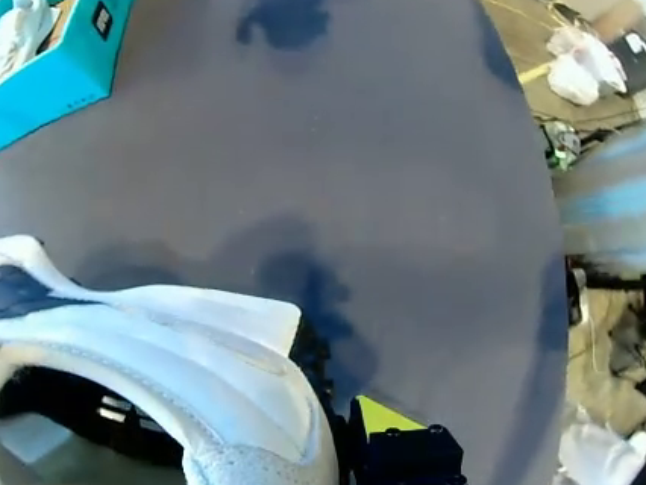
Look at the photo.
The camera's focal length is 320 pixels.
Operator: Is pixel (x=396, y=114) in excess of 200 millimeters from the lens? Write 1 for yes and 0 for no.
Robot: 1
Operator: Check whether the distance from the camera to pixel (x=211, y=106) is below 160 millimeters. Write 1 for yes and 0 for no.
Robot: 0
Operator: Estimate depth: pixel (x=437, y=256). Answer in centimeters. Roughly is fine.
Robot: Maybe 37 centimeters.
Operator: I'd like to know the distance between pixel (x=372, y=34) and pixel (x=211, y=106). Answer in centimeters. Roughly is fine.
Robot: 26 centimeters
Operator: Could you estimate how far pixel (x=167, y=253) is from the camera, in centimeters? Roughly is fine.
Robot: It's roughly 34 centimeters from the lens.
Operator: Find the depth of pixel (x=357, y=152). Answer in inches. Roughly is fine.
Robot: Somewhere near 15 inches.
